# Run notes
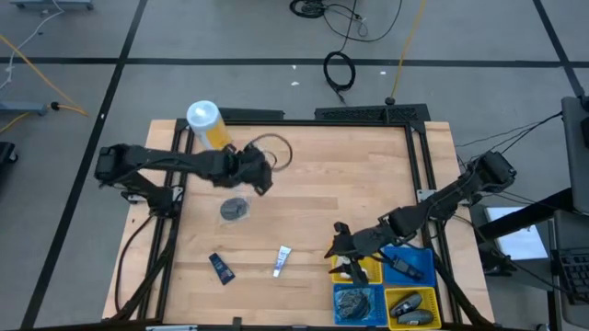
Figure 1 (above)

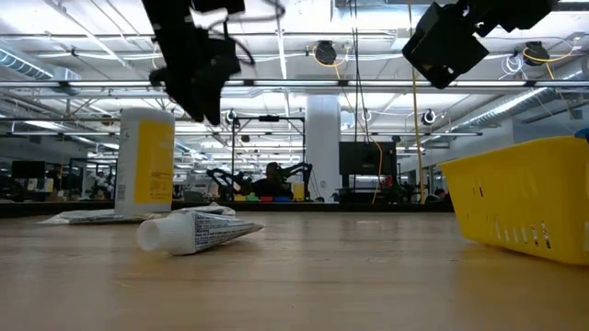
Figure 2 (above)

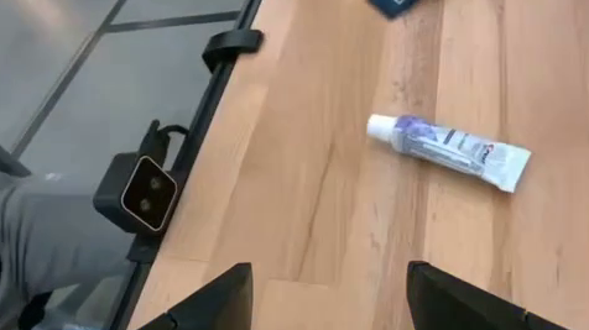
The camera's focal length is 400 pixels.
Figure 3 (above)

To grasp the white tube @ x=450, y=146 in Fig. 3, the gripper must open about 2.5 cm.
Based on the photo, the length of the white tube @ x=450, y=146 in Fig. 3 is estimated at 10.2 cm.
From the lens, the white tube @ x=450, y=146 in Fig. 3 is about 24.9 cm away.
